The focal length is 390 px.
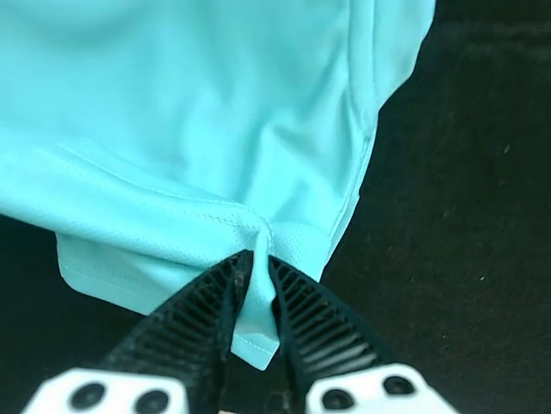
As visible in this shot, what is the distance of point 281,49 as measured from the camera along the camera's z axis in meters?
0.154

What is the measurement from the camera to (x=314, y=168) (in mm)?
158

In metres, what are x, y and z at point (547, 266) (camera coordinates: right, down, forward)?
(0.131, 0.031, 0.186)

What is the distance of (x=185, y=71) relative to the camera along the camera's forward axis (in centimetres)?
15.9

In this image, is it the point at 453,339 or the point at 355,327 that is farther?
the point at 453,339

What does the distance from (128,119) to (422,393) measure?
0.467 feet

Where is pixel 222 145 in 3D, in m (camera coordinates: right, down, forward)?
(-0.020, -0.023, 0.161)

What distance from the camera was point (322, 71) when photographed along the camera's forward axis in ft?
0.505

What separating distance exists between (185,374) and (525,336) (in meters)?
0.187

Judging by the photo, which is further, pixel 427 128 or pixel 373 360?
pixel 427 128

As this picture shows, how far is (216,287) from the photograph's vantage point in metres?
0.111

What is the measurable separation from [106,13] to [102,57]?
0.016 meters

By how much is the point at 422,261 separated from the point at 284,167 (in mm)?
84

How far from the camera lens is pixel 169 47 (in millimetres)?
157

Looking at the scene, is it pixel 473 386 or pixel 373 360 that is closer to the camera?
pixel 373 360

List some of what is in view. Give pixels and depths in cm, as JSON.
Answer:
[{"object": "teal shirt", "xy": [190, 103], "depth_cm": 16.0}]

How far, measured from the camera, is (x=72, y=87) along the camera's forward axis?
160 mm

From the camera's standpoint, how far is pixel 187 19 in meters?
0.154
